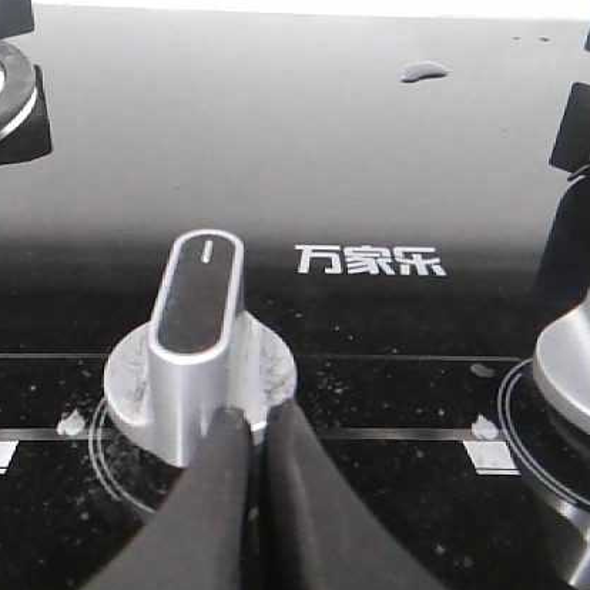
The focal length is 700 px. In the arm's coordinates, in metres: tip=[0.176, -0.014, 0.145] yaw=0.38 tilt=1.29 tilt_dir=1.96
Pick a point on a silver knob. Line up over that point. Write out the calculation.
Silver knob: at (197, 351)
Where the gripper would land: (253, 583)
Error right in the picture ≈ -0.012 m
Error up in the picture ≈ 0.020 m
Picture right, in the arm's axes = (cos(yaw), sin(yaw)) = (cos(0.38), sin(0.38)) = (0.929, 0.371)
Picture up, in the arm's axes = (-sin(yaw), cos(yaw)) = (-0.371, 0.929)
Move = error right × picture right + error up × picture up = -0.012 × (0.929, 0.371) + 0.020 × (-0.371, 0.929) = (-0.019, 0.014) m
New position = tip + move = (0.176, -0.014) + (-0.019, 0.014) = (0.157, 0.000) m
Length of the move = √((-0.019)² + 0.014²) = 0.024 m
Already lined up (within 0.02 m)? 0.024 ≥ 0.02, so no
